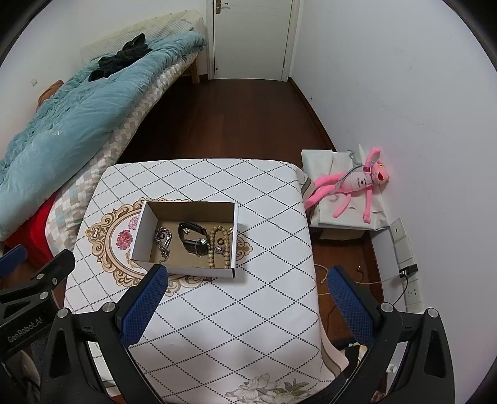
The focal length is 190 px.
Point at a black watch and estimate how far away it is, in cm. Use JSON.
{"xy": [199, 247], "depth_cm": 32.8}
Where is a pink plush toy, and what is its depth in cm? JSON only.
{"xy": [373, 171], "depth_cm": 63.4}
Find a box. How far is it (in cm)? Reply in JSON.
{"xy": [156, 215], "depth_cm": 36.1}
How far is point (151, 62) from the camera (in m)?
0.731
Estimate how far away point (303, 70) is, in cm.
138.9
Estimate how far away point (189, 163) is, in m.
0.467
